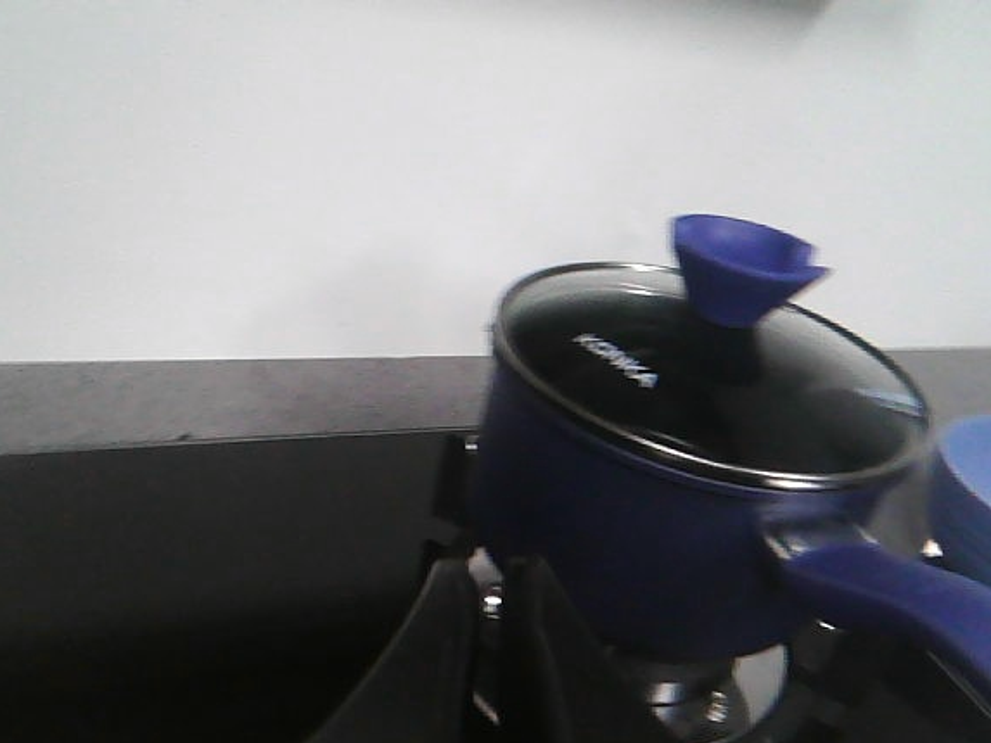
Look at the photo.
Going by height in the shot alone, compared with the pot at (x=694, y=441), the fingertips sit lower.
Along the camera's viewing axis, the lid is 31 centimetres out.
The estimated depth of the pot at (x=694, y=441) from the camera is 26 centimetres.
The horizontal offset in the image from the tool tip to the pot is 6 centimetres right.
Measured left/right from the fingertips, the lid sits 3 centimetres right.
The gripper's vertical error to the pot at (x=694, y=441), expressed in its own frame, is 4 centimetres down.
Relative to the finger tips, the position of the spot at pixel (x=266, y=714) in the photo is lower.
